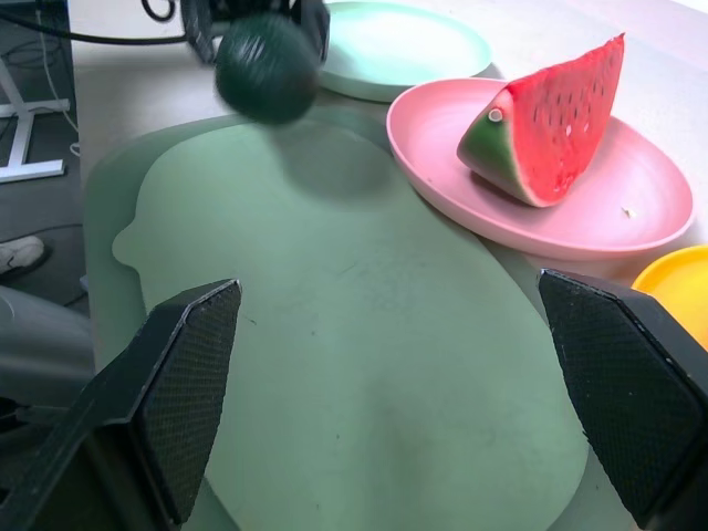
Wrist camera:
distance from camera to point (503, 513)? 15.8 centimeters
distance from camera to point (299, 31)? 22.8 centimeters
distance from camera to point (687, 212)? 24.0 centimeters
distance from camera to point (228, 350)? 9.3 centimeters
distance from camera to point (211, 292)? 8.6 centimeters
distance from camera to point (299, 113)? 23.5 centimeters
